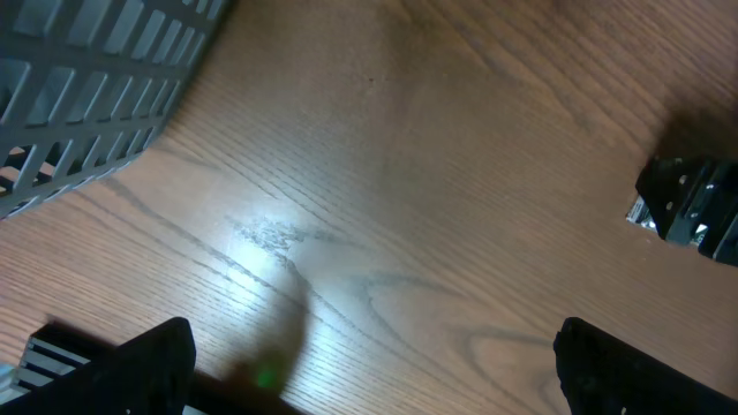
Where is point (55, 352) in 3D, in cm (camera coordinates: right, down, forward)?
(-28.3, 12.9, 33.2)

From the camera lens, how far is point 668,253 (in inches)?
13.76

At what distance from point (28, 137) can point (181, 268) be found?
0.212 metres

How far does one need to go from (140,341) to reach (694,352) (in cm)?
49.2

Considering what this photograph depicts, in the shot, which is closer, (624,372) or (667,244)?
(624,372)

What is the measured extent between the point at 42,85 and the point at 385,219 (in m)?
0.244

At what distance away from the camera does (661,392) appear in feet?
0.202

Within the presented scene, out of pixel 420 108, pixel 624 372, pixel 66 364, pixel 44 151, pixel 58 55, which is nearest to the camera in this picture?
pixel 624 372

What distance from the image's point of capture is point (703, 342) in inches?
14.66

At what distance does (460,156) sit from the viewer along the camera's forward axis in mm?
323

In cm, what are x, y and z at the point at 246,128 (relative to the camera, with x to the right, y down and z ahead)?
(-10.5, -6.6, 31.2)

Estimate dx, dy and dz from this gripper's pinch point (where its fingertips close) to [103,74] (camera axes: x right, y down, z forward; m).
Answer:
(-0.120, -0.094, 0.072)

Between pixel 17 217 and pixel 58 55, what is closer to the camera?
pixel 58 55

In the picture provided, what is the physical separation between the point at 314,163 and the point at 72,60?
0.190 meters

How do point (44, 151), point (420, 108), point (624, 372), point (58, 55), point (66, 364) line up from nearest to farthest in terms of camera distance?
point (624, 372) < point (58, 55) < point (44, 151) < point (420, 108) < point (66, 364)

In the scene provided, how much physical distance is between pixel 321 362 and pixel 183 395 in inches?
11.33

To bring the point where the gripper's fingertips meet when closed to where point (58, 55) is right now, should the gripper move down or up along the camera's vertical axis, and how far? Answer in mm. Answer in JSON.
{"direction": "up", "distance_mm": 90}

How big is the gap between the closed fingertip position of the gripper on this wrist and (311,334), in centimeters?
28.2

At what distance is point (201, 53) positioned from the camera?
27.4cm

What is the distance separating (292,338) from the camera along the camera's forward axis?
35.7 cm

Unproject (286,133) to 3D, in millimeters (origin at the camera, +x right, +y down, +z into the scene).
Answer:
(-71, -63, 314)

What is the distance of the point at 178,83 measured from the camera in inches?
10.15

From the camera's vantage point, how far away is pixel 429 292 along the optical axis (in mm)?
351

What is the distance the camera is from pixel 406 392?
37.5 centimetres

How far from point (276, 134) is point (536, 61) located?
8.84 inches

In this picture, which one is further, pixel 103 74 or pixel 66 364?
pixel 66 364

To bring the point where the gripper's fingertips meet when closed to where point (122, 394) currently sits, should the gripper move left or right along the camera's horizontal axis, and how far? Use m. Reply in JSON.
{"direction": "left", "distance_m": 0.049}
